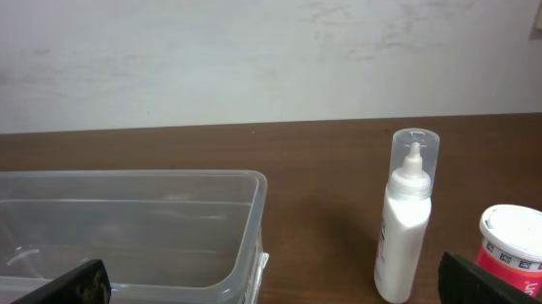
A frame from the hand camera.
Operator: If the end effector travels 2.2 inches straight along where it's pointed, does it stop short of the container @ [528, 240]? Return JSON.
Robot: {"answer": true}
Operator: If the end effector travels 3 inches straight along where it's pointed, does it stop short of the bottle @ [406, 209]? Return JSON.
Robot: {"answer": true}
Operator: What lateral correction lines the TCP up with the bottle @ [406, 209]? Use inches. Roughly is fine. Return JSON. Positive means left.
Robot: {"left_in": -4}
Operator: Does reaching the container @ [528, 240] mean moving the hand left or right? Return JSON.
Robot: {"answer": "right"}
